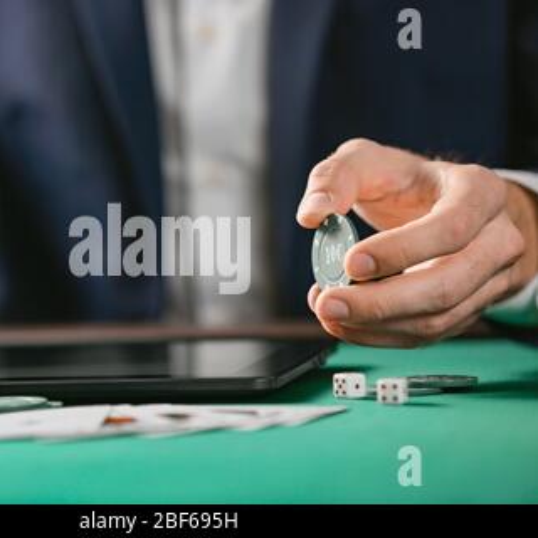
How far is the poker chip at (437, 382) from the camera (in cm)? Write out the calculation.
Edge pixels: (407, 382), (478, 382)
Actual size ≈ 3.7 cm
Size in the image = 478 − 407 = 71 px
Focal length ≈ 1970 px
Depth = focal length × actual size ÷ size in the image = 1970 × 3.7 ÷ 71 = 102.7 cm
